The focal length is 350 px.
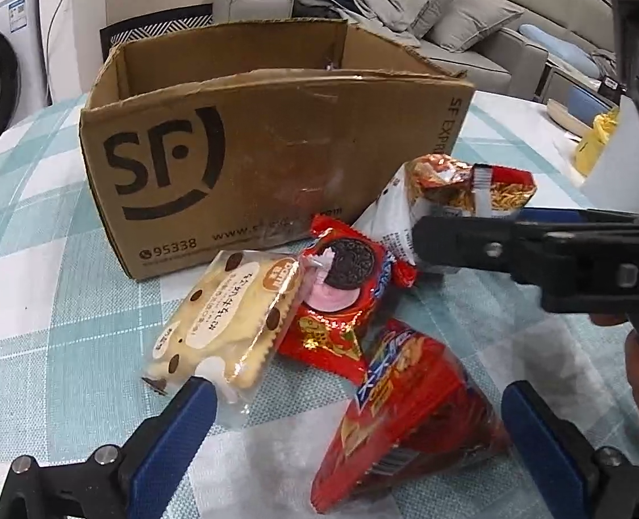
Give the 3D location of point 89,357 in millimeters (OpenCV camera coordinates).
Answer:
(-156, 61, 191)

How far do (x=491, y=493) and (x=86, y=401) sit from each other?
24.1 centimetres

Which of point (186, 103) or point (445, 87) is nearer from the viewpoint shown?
point (186, 103)

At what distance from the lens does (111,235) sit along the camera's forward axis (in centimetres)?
20.5

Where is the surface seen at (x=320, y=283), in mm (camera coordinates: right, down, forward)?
(0, 13, 194)

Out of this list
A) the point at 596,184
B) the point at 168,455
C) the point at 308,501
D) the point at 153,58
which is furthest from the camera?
the point at 596,184

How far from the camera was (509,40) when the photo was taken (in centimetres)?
147.0

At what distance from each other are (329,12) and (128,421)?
1.480 m

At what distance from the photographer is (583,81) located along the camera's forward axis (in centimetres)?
107.4

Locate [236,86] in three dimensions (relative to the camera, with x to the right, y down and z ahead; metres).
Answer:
(-0.047, -0.094, 0.171)

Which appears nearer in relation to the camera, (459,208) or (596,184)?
(459,208)

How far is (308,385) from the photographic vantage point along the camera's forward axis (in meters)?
0.179

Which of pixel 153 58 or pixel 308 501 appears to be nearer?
pixel 308 501

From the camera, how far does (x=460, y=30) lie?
1.502 metres

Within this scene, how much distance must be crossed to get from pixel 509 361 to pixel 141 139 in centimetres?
25.6

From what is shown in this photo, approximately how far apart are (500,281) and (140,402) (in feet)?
0.853

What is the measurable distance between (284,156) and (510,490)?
240 millimetres

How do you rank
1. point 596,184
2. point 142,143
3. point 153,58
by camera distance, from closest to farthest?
point 142,143 < point 153,58 < point 596,184

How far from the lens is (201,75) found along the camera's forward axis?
315 millimetres

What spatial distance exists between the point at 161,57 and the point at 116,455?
35.0 centimetres

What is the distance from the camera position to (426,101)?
0.216 m

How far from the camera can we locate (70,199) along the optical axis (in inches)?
11.76

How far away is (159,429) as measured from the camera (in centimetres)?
8.0
